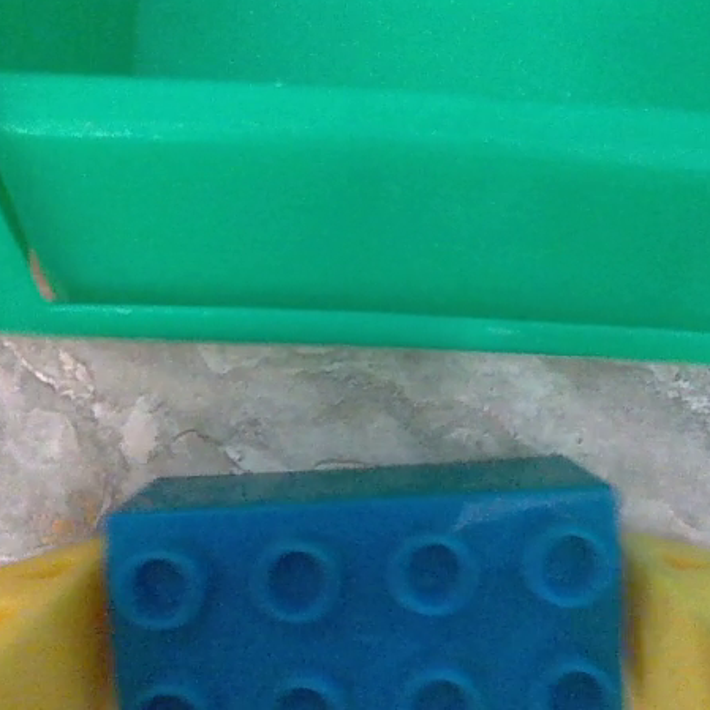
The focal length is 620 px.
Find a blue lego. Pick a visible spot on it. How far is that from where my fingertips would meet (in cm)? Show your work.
Where the fingertips would meet: at (364, 565), depth: about 9.3 cm
Blue lego: at (430, 587), depth: about 7.2 cm
Forward = object depth - fingertip depth = 7.2 - 9.3 = -2.1 cm
Right of the fingertips: about 0.7 cm
Down from the fingertips: about -0.5 cm
Distance = sqrt(forward^2 + right^2 + down^2) = sqrt((-2.1)^2 + 0.7^2 + (-0.5)^2) = 2.3 cm
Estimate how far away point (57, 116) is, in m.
0.05
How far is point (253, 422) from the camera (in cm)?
9.5
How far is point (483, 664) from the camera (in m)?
0.07
